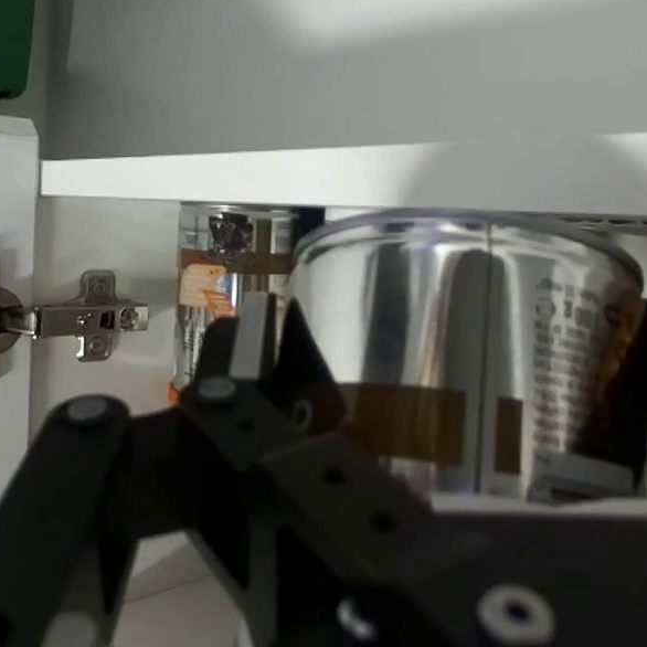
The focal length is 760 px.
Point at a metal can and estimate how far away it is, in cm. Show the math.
Location: (469, 308)
Endpoints: (321, 354), (621, 359)
Span in pixels = √((621 − 321)² + (359 − 354)²) = 300 px
True span ≈ 5.6 cm
Distance from the camera = focal length × true span / span in pixels = 760 × 5.6 / 300 = 14.2 cm
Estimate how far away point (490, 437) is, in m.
0.128
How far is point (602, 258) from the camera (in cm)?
14.3
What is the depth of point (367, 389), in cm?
13.6
